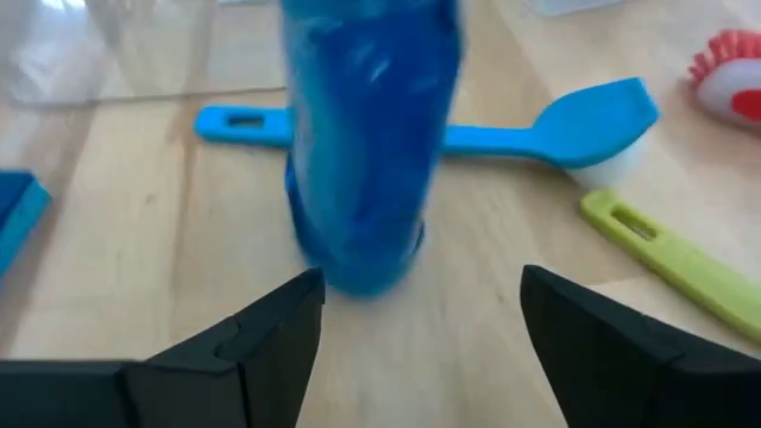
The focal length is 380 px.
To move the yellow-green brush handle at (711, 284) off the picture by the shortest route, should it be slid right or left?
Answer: right
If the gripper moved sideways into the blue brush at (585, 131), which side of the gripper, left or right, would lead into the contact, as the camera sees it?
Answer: right
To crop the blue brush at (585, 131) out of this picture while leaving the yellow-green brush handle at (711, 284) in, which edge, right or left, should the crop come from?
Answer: left
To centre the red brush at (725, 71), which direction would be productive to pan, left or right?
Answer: right
